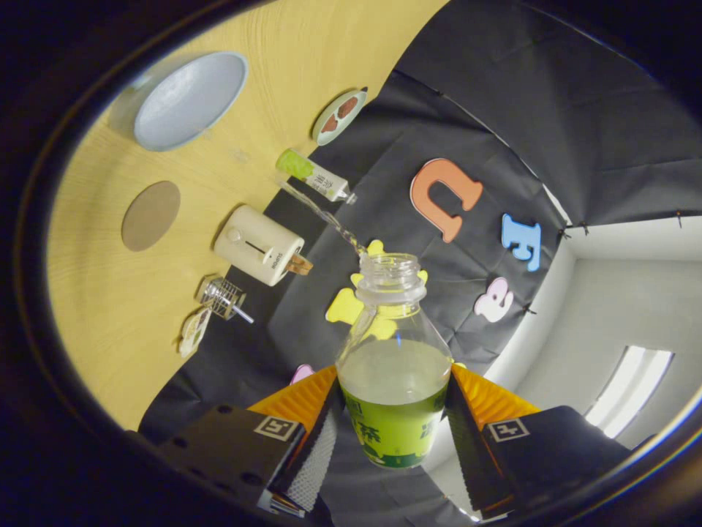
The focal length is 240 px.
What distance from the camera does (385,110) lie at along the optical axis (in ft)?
2.271

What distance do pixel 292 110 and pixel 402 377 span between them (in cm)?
55.9

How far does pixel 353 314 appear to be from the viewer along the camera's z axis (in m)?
0.837

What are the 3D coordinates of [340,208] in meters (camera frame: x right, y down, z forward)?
(-0.040, -0.207, 0.758)

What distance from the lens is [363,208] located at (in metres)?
0.774

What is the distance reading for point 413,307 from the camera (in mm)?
101

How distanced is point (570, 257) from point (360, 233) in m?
1.655

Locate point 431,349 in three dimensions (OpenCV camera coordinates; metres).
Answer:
(0.035, 0.045, 0.097)

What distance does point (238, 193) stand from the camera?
1.636 ft

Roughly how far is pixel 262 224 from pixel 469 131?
908 millimetres

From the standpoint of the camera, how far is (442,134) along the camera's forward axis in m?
0.746

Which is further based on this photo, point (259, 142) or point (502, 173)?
point (502, 173)

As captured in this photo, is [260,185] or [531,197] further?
[531,197]

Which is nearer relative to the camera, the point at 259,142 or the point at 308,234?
the point at 259,142

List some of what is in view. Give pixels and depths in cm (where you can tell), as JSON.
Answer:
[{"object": "cream toaster", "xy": [261, 245], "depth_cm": 45.4}, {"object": "wire utensil holder", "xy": [222, 298]}, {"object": "pale blue plate", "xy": [189, 99]}, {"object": "round brown coaster", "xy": [151, 216]}, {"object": "table", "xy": [107, 307]}]

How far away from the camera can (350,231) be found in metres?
0.780

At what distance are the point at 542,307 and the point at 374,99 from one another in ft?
5.564

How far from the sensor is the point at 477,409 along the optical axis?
6.9 cm
